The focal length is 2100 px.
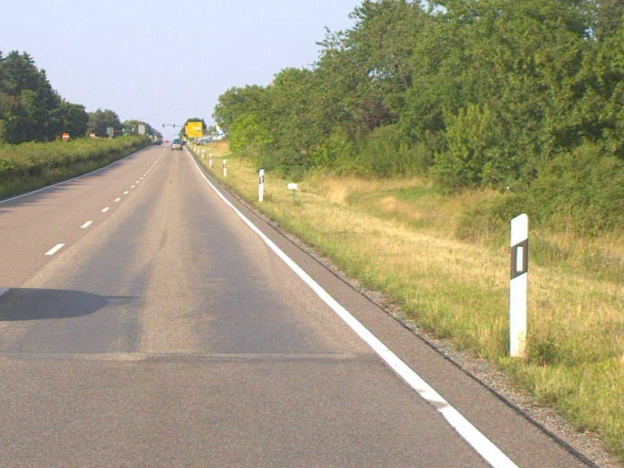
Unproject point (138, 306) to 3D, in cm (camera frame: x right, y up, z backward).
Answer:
(-178, -74, -2155)

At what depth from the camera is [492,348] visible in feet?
55.5

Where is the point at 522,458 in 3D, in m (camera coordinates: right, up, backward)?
(1.08, -1.14, -10.88)

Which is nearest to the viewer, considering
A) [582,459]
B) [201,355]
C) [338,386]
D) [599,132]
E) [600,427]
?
[582,459]

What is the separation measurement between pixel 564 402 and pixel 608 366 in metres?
3.23

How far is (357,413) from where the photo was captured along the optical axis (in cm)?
1252

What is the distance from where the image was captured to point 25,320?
64.1 ft

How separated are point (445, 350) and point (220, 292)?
23.2 feet

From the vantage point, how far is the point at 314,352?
16478 millimetres

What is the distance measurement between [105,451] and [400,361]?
5.15m

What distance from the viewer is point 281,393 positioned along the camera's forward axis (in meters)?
13.6

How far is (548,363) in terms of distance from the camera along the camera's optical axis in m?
15.9

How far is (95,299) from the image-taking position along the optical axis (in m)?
22.5

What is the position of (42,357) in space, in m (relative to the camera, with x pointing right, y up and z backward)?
(-2.07, -0.94, -16.09)

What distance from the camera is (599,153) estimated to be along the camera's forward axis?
185 ft

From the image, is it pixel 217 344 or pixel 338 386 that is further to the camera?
pixel 217 344

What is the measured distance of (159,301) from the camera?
872 inches

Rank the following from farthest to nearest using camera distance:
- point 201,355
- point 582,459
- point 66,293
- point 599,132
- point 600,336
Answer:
point 599,132 > point 66,293 > point 600,336 > point 201,355 > point 582,459

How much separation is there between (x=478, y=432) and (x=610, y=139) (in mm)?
47903

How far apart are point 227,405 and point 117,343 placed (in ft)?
14.3

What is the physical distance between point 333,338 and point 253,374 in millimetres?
2851

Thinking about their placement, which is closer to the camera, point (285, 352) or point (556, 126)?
point (285, 352)

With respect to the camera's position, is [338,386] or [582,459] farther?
[338,386]
